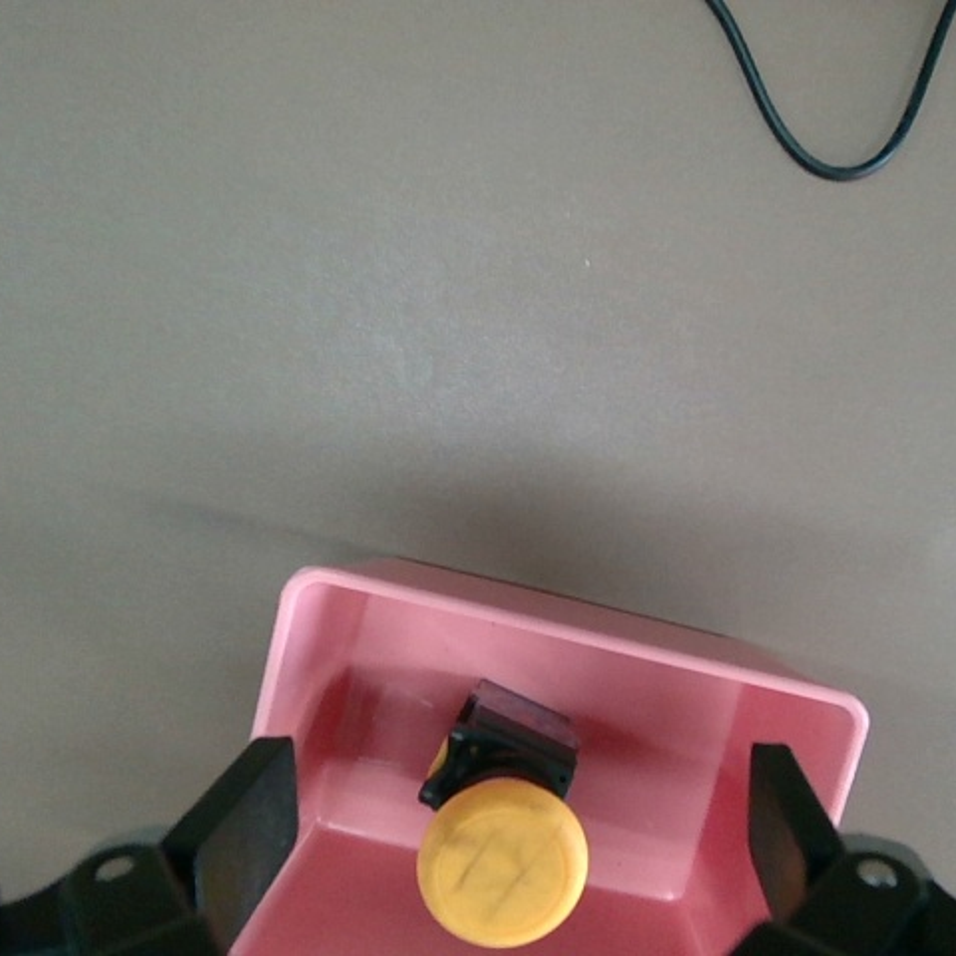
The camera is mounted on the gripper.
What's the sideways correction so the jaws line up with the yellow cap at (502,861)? 7 mm left
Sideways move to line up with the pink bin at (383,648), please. 52 mm left
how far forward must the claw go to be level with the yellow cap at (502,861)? 5 mm
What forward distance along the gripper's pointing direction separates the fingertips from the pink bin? 84 mm
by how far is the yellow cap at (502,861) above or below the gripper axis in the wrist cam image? 26 mm down
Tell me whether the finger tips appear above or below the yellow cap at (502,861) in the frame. above
